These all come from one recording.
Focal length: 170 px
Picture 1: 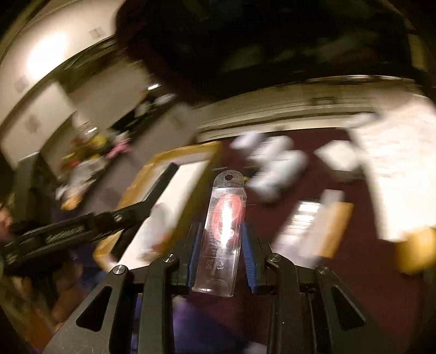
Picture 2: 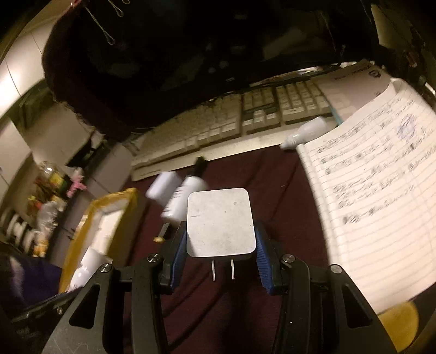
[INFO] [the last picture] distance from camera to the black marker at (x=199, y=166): 0.251m
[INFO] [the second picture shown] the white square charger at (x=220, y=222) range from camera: 0.110m
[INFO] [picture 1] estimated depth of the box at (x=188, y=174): 0.347m
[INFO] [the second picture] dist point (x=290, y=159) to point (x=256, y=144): 0.064m
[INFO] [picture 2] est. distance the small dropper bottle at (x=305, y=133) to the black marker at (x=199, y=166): 0.157m
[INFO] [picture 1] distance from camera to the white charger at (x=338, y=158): 0.165m
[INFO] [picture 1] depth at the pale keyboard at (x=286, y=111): 0.288m
